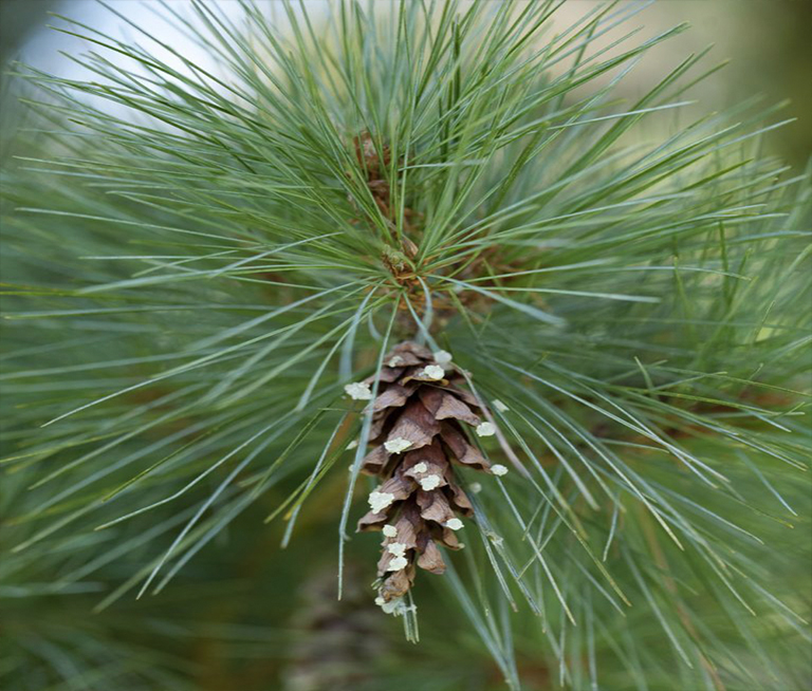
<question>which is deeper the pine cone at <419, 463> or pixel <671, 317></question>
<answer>Pixel <671, 317></answer>
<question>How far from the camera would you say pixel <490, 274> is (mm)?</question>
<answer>590 mm</answer>
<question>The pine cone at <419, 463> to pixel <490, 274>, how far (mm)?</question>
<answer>136 mm</answer>
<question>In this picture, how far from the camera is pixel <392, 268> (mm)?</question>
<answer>529 mm</answer>
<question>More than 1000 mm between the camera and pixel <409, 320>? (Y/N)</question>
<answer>N</answer>
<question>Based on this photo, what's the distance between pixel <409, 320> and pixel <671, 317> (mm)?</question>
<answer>155 mm</answer>
